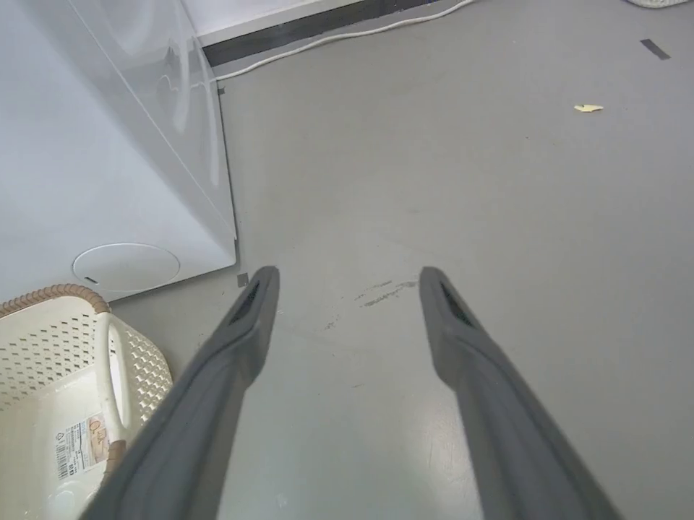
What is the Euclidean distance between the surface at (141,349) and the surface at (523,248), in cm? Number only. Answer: 47.5
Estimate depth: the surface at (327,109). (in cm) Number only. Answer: 64.7
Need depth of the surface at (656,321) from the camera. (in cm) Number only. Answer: 41.0
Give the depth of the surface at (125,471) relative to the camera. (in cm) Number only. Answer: 5.4
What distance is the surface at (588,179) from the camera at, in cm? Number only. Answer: 51.3
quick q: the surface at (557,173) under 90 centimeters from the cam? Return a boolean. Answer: true
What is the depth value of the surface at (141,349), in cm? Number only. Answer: 35.8
